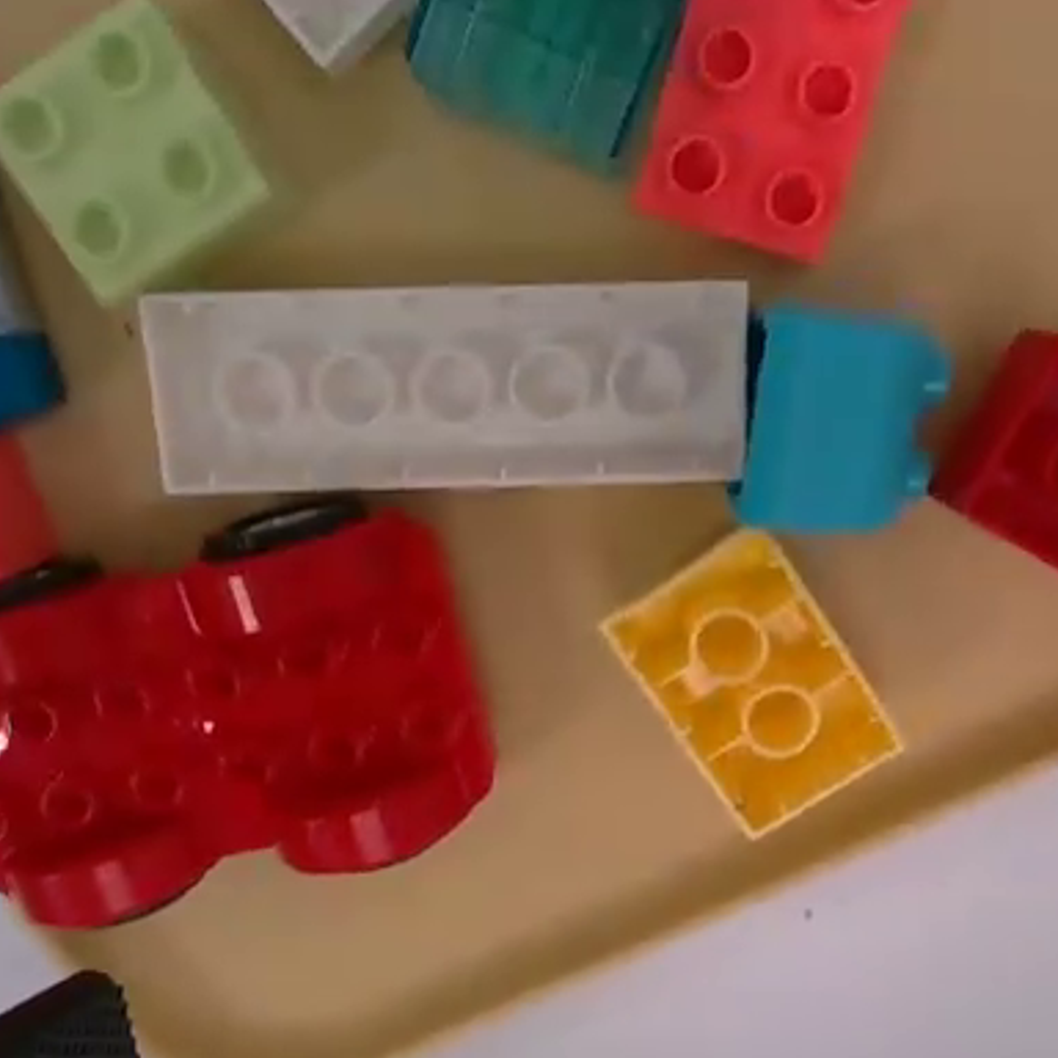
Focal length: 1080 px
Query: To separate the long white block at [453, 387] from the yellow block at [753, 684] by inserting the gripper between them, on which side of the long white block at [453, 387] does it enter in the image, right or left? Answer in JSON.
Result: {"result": "right"}
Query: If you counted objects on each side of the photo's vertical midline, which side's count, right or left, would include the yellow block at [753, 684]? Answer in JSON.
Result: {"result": "right"}
